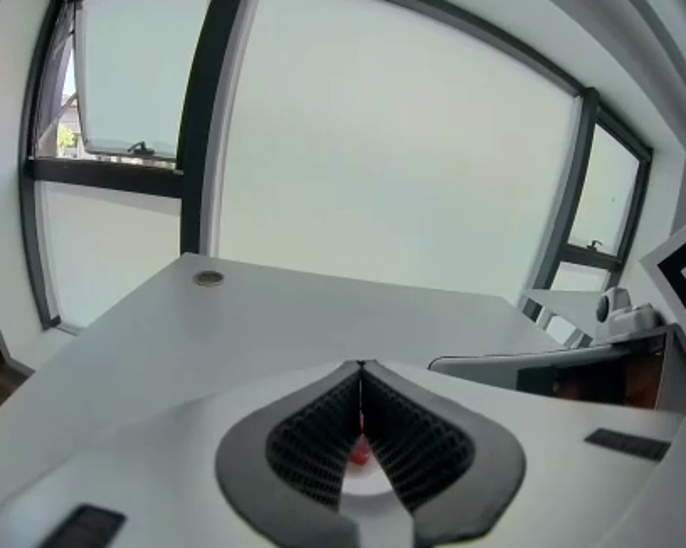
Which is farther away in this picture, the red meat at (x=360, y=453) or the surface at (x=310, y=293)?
The farther one is the surface at (x=310, y=293).
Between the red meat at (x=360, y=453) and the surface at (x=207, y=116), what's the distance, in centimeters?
Close to 90.2 cm.
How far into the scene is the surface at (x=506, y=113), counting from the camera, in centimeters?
The depth is 81.2 cm.
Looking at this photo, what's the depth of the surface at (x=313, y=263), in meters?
Around 0.982 m.
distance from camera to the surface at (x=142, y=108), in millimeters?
781 mm from the camera.
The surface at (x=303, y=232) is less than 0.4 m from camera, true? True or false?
False
